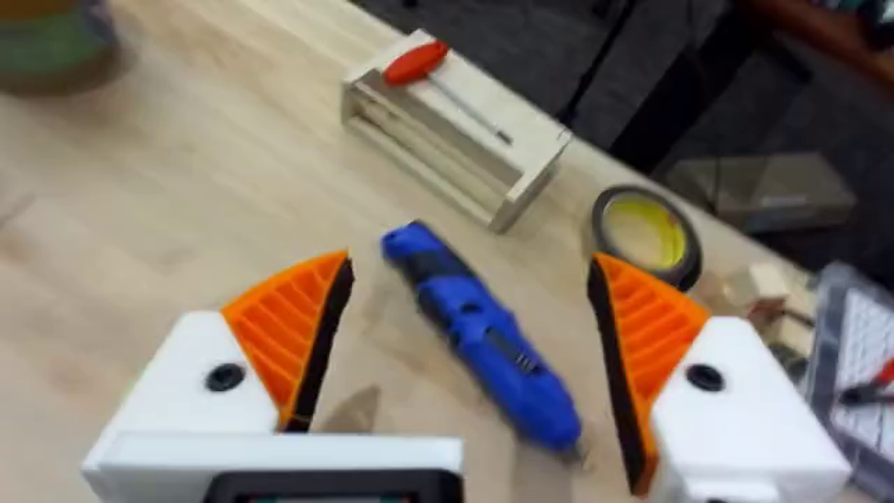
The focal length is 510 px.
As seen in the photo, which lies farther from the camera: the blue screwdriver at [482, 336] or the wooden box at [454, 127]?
The wooden box
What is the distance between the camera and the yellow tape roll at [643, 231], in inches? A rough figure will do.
20 inches
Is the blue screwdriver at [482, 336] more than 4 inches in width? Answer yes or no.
No
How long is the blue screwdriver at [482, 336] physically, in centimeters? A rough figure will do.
22 centimeters
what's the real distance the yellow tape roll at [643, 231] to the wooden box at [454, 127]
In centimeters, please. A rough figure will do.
21 centimeters
